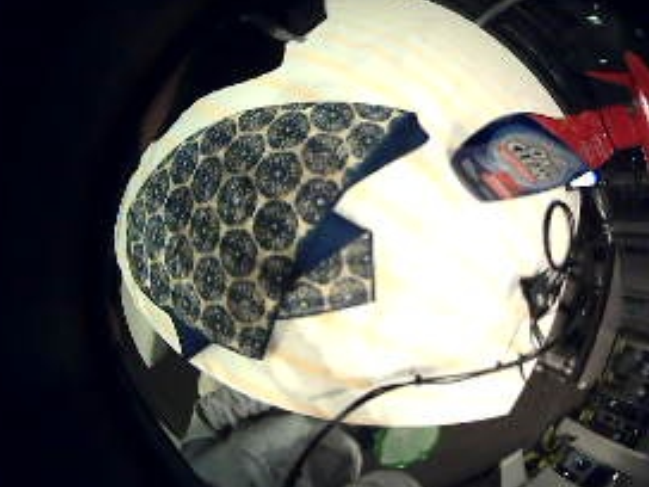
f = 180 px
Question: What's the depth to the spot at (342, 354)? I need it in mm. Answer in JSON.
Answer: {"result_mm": 177}

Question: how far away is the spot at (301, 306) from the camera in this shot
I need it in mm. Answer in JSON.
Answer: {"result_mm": 168}

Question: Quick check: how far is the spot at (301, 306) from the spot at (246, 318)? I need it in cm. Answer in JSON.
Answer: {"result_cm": 5.1}

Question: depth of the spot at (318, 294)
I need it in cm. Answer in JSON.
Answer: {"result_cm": 16.8}

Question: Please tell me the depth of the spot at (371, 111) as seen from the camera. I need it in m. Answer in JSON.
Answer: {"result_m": 0.147}

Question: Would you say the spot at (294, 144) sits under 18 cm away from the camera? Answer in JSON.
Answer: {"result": true}

